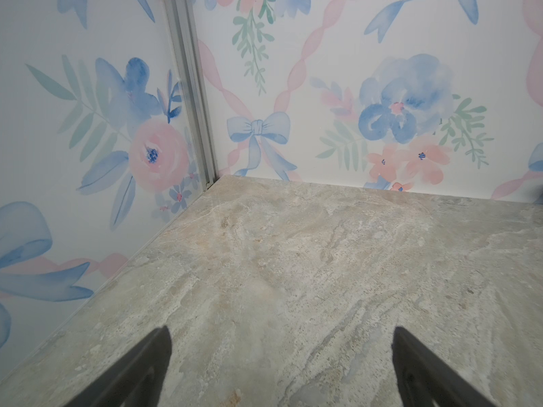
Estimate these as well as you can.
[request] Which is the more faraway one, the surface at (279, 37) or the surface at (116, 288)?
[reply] surface at (279, 37)
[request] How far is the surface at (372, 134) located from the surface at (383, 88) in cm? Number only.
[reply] 7.6
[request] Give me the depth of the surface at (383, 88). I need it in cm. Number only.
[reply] 39.9
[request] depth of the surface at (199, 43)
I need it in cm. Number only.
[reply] 45.0
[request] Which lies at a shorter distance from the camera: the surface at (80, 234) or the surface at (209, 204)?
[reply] surface at (80, 234)
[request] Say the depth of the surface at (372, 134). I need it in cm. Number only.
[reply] 43.6
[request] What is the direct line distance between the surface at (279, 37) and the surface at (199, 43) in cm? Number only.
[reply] 16.0
